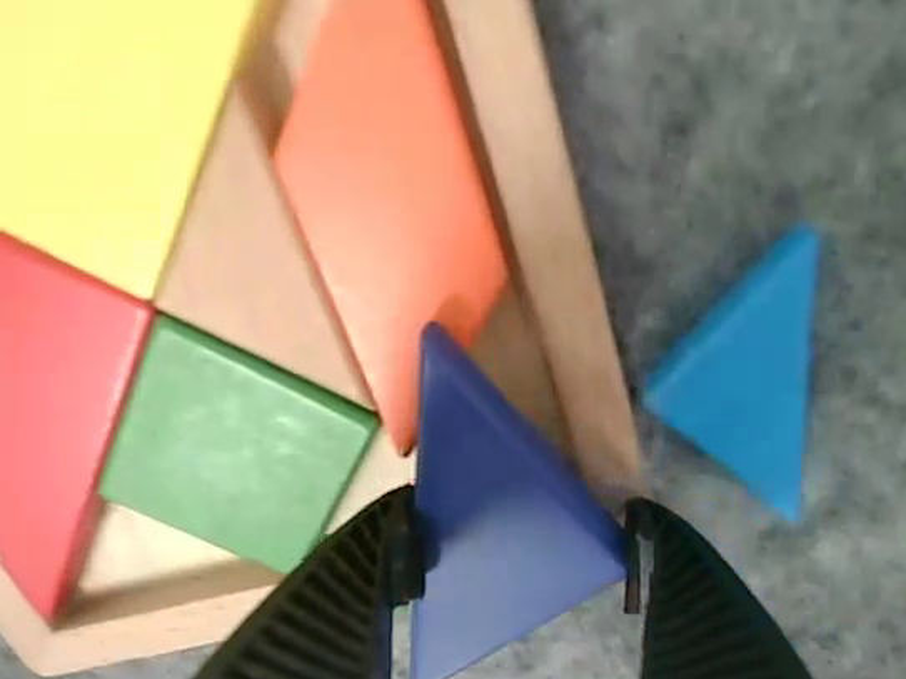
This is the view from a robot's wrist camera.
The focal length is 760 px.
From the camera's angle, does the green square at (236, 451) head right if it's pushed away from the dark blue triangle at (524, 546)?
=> no
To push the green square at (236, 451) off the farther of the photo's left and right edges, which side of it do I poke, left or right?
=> left
